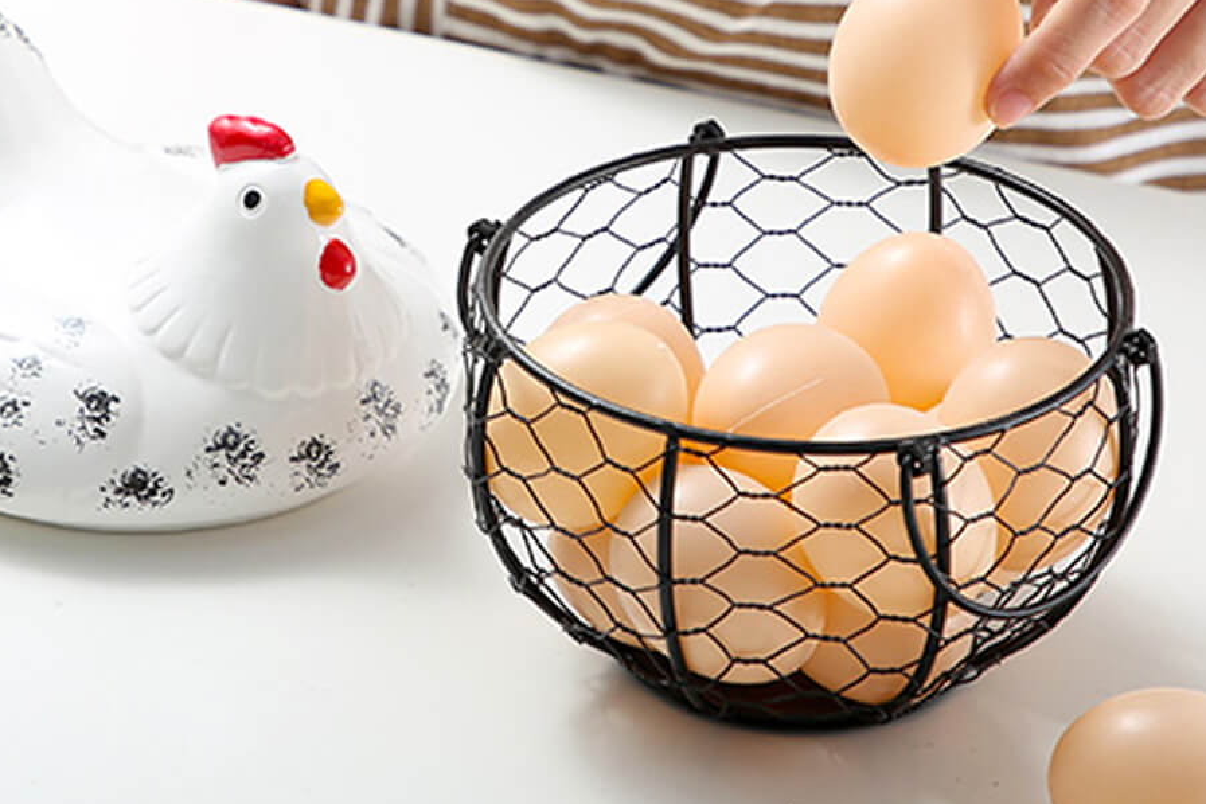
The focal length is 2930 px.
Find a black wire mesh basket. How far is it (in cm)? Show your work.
Pixel: (858, 499)
Endpoints: (469, 377), (1143, 494)
Span in pixels = sqrt((1143 - 469)^2 + (494 - 377)^2) = 684 px
Actual span: about 17.6 cm
Distance from the camera = focal length * actual span / span in pixels = 2930 * 17.6 / 684 = 75.4 cm
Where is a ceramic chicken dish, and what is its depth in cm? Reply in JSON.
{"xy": [105, 303], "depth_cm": 84.2}
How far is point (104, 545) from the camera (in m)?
0.85
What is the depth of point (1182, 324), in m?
0.97
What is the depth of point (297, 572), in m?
0.84
